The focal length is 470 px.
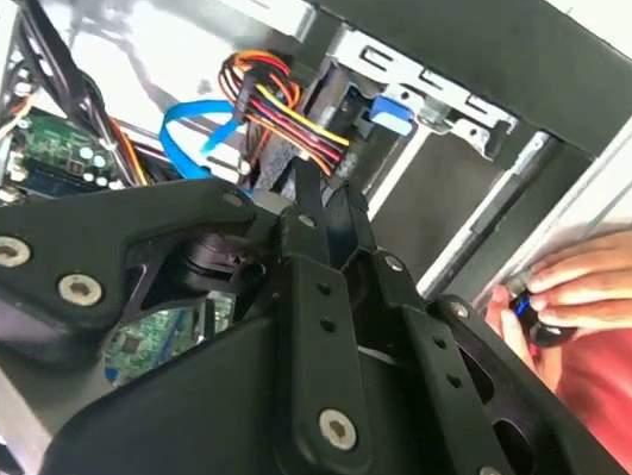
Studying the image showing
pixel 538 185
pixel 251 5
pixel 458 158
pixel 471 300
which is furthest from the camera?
pixel 458 158

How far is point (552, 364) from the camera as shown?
50.6cm

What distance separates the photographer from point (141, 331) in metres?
0.424

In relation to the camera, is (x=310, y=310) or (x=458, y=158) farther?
(x=458, y=158)

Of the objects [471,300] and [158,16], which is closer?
[471,300]

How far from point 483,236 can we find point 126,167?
203mm

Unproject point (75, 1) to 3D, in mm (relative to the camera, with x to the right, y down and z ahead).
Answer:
(-125, -123, 234)

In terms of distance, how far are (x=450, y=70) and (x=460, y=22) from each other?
1.6 cm

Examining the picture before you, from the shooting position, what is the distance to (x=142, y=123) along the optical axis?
0.334 m

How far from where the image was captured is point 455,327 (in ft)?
0.385

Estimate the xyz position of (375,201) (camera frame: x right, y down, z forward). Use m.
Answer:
(0.027, -0.016, 0.217)

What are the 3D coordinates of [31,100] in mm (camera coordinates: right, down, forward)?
(-178, -85, 281)

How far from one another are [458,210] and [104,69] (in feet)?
0.813

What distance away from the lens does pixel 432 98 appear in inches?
7.56

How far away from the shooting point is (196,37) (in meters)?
0.309

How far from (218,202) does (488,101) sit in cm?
12.4

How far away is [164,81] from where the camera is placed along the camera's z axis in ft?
1.053

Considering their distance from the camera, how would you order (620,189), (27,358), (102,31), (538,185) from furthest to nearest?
(620,189) → (102,31) → (538,185) → (27,358)

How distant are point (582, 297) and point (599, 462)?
0.386m

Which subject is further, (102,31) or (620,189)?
(620,189)

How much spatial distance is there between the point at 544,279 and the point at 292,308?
1.398ft

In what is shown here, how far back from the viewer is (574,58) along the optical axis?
0.173 metres

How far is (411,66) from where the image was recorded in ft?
0.558
